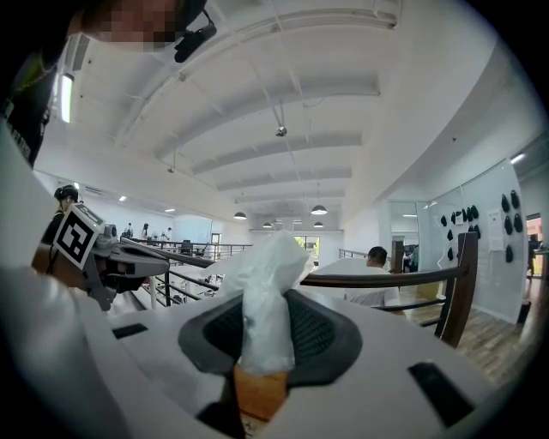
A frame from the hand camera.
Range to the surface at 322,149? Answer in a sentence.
The surface at 322,149 sits 3.08 m from the camera.

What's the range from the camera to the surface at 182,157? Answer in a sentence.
The depth of the surface at 182,157 is 3.27 m.

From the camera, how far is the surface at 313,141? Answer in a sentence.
The camera sees the surface at 313,141 at a depth of 2.87 m.

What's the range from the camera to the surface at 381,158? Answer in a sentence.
Along the camera's viewing axis, the surface at 381,158 is 1.81 m out.

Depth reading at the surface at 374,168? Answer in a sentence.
The surface at 374,168 lies at roughly 2.17 m from the camera.

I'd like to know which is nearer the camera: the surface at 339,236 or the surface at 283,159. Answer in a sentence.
For the surface at 339,236 versus the surface at 283,159, closer to the camera is the surface at 283,159.

